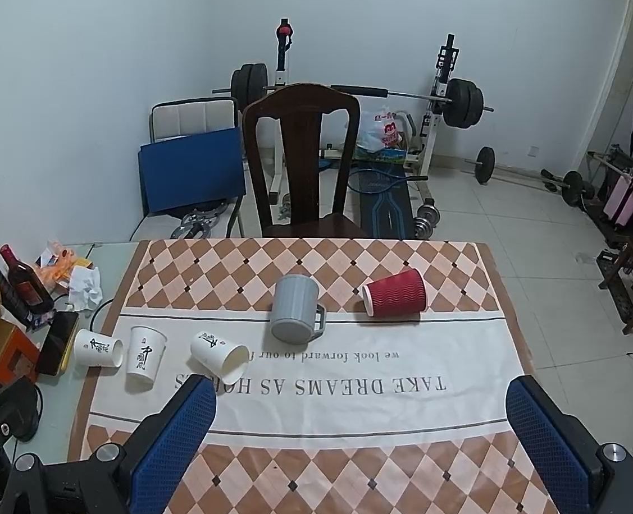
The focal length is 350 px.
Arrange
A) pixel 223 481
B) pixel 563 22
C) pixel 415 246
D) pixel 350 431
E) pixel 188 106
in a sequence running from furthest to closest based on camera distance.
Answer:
1. pixel 563 22
2. pixel 188 106
3. pixel 415 246
4. pixel 350 431
5. pixel 223 481

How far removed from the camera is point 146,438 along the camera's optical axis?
0.259 ft

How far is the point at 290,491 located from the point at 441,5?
245.4 centimetres

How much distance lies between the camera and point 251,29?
1.833 m

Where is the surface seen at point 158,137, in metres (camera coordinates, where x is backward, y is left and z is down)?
(-1.356, 0.708, -0.528)

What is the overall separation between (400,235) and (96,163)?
1443 mm

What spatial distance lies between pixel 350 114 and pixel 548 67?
1915 mm

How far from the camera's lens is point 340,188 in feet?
4.454

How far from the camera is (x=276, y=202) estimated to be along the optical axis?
2.133 m

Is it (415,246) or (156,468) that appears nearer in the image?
(156,468)

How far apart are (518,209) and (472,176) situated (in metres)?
0.477

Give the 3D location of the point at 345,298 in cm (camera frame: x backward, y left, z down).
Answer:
(-69.0, -5.8, 8.4)

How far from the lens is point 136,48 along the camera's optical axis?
103.3cm

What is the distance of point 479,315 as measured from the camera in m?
0.654

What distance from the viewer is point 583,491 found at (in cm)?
5.0

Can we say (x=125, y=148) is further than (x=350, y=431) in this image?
Yes

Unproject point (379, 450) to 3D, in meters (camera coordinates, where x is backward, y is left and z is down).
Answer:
(-0.468, -0.090, 0.299)

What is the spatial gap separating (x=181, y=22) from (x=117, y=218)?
1.039m

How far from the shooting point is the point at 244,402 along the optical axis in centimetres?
53.1

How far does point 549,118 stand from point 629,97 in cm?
89.2

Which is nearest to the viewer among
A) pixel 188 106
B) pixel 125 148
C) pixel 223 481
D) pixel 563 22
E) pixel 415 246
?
pixel 223 481

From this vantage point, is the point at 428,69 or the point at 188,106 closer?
the point at 188,106

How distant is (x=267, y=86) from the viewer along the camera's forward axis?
1931 mm
